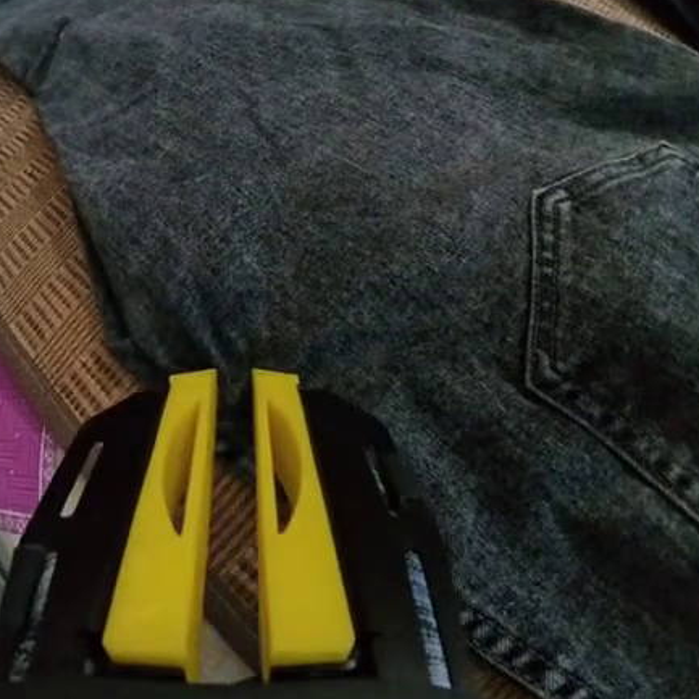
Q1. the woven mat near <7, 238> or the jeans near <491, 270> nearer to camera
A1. the jeans

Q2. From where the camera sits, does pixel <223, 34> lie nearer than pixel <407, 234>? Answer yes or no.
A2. no

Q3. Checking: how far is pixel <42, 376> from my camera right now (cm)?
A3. 20.9 cm

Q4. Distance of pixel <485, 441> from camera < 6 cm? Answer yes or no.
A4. no

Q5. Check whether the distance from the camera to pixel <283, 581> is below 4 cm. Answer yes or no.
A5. no

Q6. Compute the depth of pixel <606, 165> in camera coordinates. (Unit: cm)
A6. 19.7 cm

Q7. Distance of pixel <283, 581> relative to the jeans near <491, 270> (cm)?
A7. 14.8 cm

